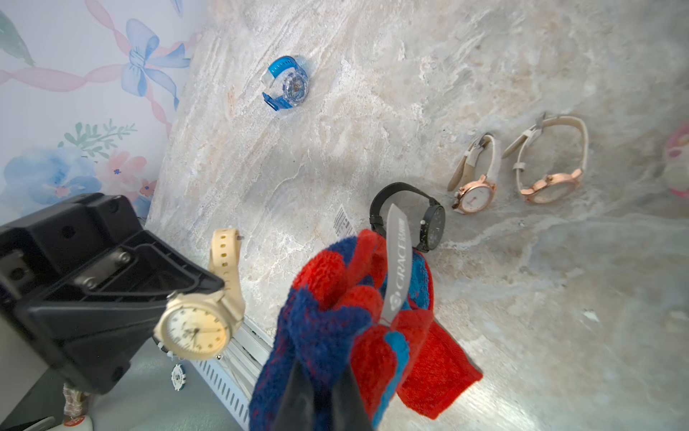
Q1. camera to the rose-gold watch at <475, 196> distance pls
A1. approximately 8.5 inches

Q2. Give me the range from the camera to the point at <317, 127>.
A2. approximately 13.4 inches

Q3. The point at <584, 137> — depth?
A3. approximately 7.2 inches

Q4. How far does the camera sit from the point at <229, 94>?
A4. approximately 18.1 inches

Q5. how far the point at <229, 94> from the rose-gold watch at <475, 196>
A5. approximately 17.7 inches

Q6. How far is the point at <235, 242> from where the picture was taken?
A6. approximately 6.2 inches

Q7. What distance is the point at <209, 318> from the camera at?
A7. approximately 4.5 inches

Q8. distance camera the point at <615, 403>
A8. approximately 6.7 inches

